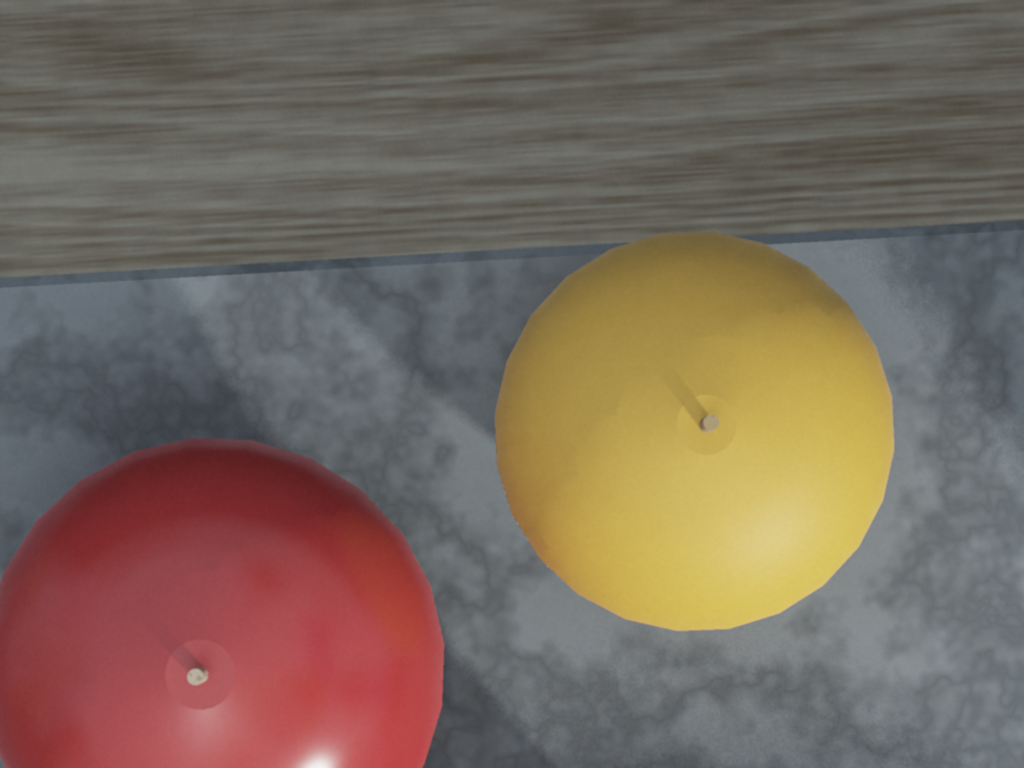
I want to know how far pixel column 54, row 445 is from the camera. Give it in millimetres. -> 615
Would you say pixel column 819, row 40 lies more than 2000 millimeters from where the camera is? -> nope
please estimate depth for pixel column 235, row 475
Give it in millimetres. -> 559
